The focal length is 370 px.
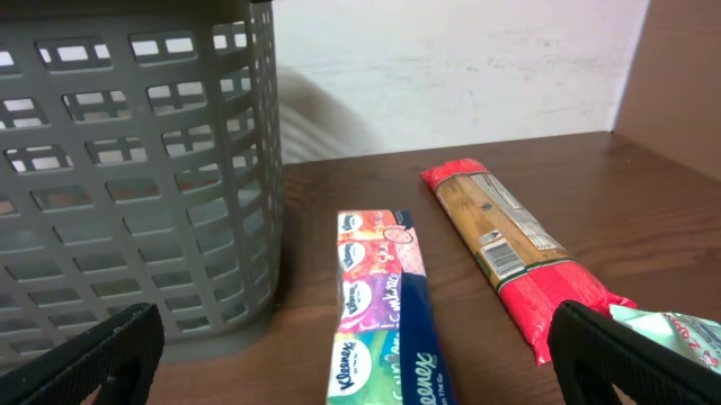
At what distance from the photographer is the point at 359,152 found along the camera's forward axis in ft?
2.077

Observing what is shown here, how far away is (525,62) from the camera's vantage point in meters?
0.591

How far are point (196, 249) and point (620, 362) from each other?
0.694 feet

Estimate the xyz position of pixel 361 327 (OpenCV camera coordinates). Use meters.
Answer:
(0.002, 0.081, 0.233)

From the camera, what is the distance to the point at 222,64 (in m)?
0.182

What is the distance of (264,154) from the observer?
0.238 m

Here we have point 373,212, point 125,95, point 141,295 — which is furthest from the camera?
point 373,212

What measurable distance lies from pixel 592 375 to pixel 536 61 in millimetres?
623

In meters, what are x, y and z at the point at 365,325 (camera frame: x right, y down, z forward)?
(0.005, 0.080, 0.234)

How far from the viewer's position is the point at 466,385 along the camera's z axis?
260 mm

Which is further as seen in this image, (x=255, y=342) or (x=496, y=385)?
(x=255, y=342)

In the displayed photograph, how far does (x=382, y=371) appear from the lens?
8.09 inches

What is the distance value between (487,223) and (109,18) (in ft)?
1.135

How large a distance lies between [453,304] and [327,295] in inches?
4.59

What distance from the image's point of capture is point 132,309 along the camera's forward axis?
3.44 inches

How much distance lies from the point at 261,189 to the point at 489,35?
484 mm

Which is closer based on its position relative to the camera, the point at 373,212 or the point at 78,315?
the point at 78,315

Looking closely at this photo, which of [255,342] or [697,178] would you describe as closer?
[255,342]

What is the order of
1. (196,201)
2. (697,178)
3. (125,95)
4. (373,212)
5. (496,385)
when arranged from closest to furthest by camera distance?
(125,95), (196,201), (496,385), (373,212), (697,178)

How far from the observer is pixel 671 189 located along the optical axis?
477mm

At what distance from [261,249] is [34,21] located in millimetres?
170

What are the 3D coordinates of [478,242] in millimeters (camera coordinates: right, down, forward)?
(122, 42, 369)

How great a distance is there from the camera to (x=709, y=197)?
0.456 m
